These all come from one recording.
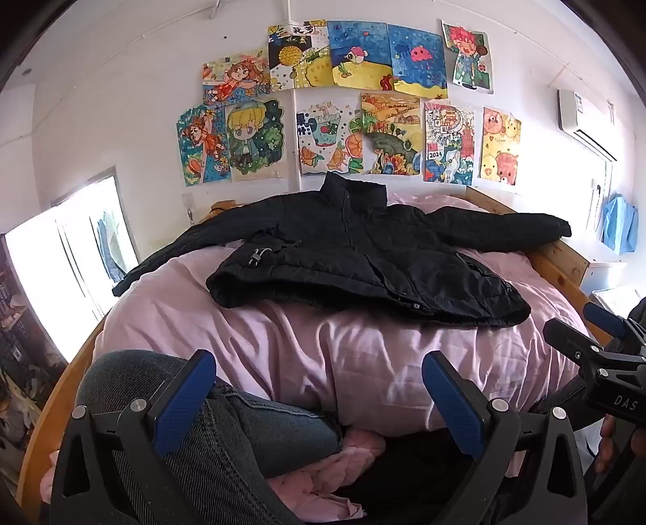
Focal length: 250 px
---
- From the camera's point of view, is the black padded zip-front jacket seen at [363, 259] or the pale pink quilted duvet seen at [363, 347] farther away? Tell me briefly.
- Farther: the black padded zip-front jacket
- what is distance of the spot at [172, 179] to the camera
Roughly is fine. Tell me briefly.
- Around 99 centimetres.
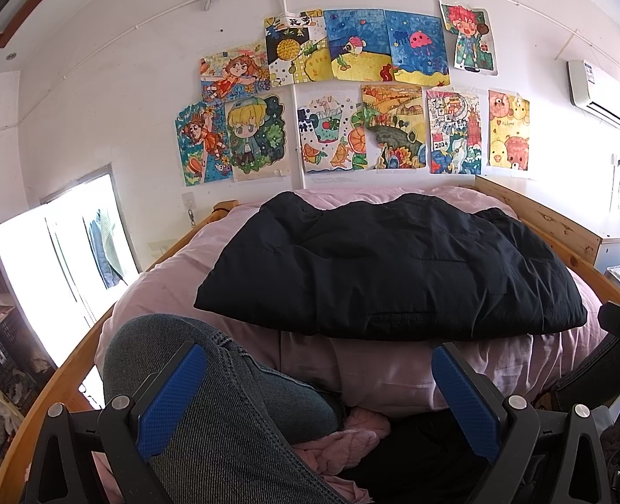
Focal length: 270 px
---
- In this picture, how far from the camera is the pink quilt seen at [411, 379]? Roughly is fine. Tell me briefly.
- Close to 30 centimetres.
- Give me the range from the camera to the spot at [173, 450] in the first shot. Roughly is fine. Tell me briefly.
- 6 centimetres from the camera.
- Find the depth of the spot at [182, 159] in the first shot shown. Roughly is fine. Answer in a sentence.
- The depth is 94 centimetres.
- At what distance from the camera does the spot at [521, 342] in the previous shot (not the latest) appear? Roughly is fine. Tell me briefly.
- Approximately 28 centimetres.
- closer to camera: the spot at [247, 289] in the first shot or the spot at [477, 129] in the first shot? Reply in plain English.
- The spot at [247, 289] in the first shot, by the look of it.
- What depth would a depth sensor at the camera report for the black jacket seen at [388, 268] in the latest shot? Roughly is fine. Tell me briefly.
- 32 centimetres or so.
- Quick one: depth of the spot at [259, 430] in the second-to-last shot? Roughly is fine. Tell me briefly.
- Somewhere near 19 centimetres.
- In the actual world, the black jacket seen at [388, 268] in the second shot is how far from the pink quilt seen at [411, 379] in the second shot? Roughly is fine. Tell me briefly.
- Somewhere around 14 centimetres.
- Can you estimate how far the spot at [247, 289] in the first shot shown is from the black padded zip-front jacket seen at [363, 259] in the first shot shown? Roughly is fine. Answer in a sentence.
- I'd say 18 centimetres.
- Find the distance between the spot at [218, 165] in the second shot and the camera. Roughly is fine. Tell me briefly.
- Roughly 112 centimetres from the viewpoint.
